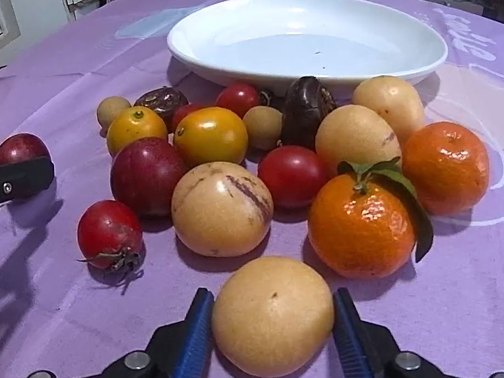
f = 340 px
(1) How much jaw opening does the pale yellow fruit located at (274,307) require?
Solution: 1.5 inches
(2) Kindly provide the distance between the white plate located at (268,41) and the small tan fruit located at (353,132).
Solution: 8.6 inches
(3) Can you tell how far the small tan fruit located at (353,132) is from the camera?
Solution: 5.7 inches
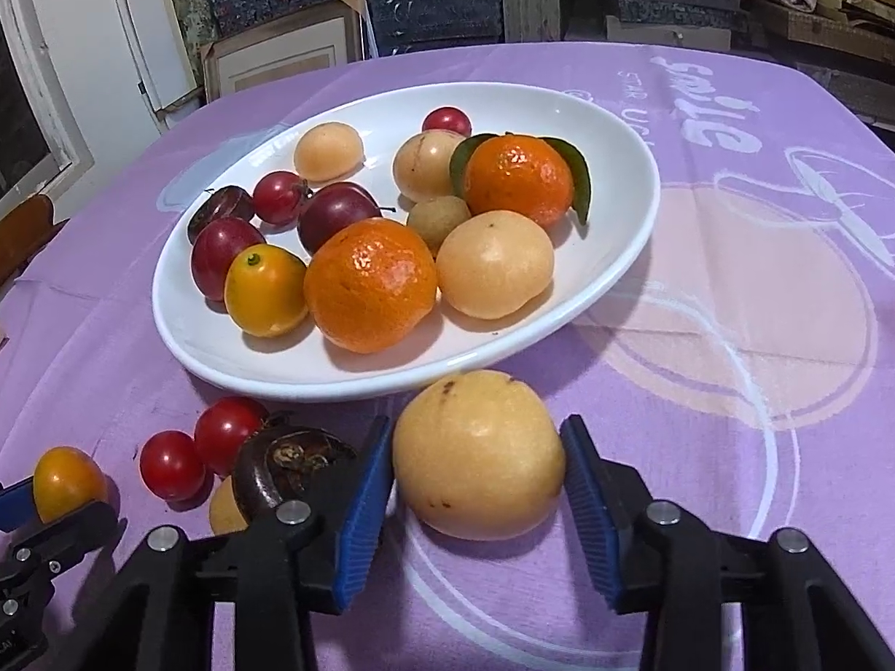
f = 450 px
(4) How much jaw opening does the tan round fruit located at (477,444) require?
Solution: 1.6 inches
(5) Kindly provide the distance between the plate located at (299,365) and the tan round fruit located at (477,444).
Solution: 3.9 inches
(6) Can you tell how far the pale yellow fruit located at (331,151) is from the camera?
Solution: 10.0 inches
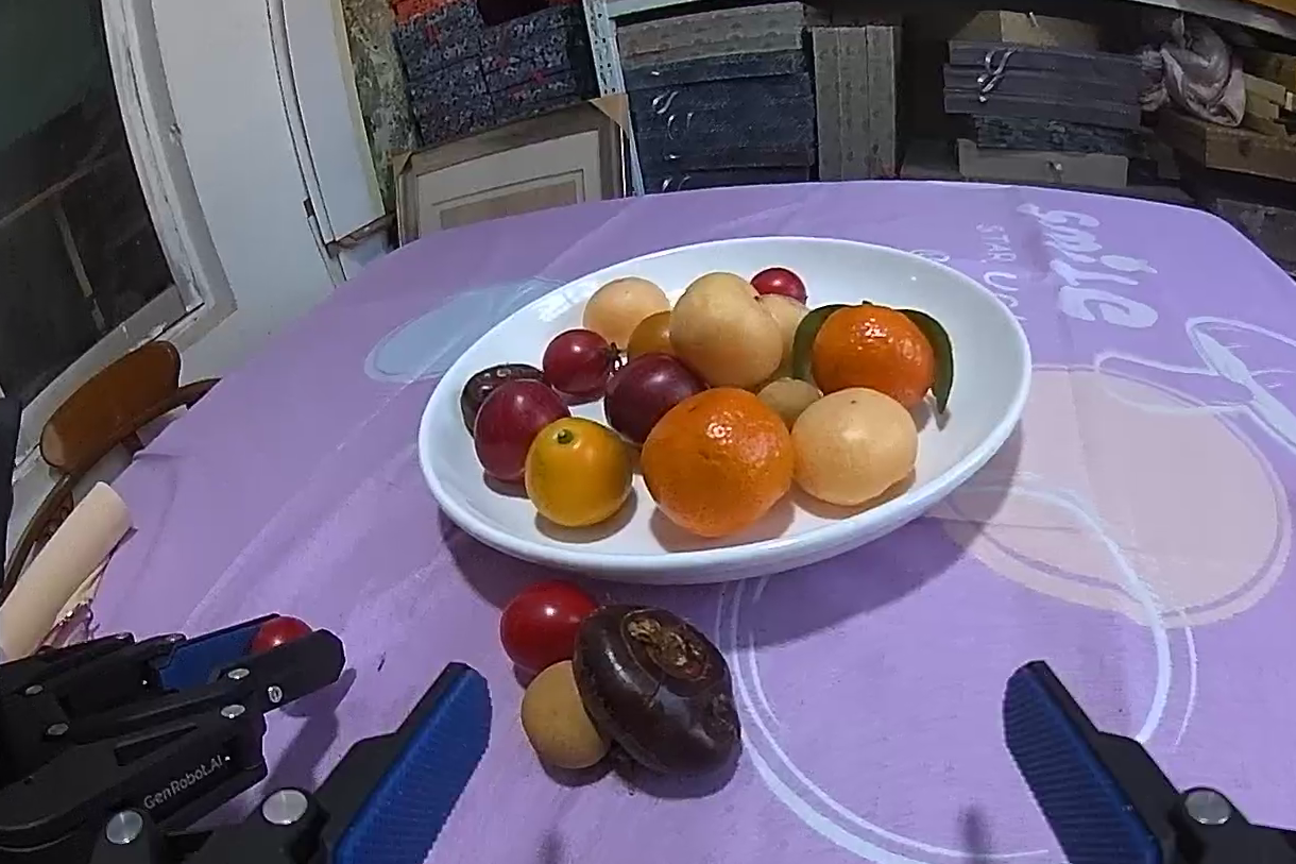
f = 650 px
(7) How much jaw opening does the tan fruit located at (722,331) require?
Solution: 1.8 inches
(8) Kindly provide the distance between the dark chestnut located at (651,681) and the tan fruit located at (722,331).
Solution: 5.2 inches
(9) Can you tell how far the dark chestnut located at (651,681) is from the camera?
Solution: 5.8 inches
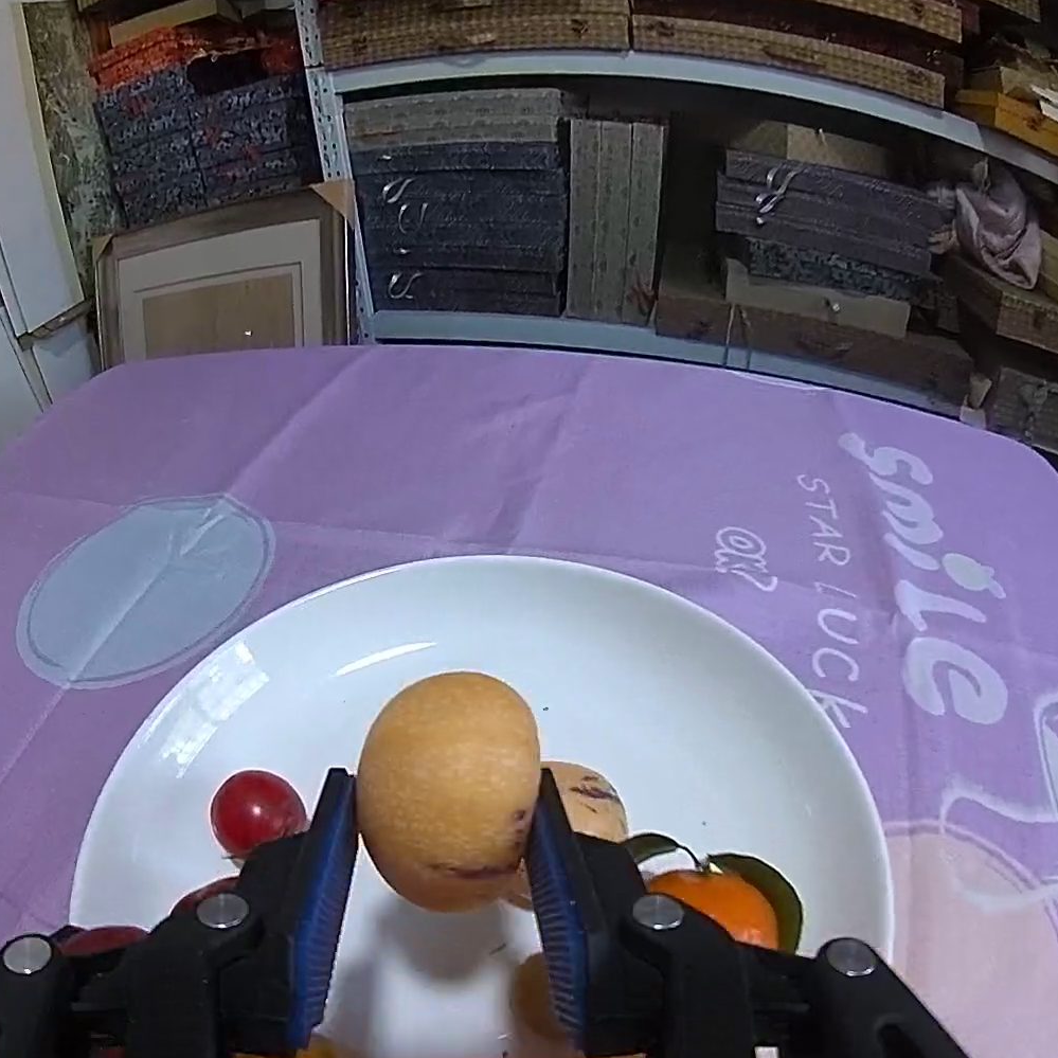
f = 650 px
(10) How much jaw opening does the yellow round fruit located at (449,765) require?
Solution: 1.2 inches
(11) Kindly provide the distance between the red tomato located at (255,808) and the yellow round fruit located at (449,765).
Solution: 4.6 inches
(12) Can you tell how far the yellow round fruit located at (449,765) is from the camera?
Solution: 4.1 inches
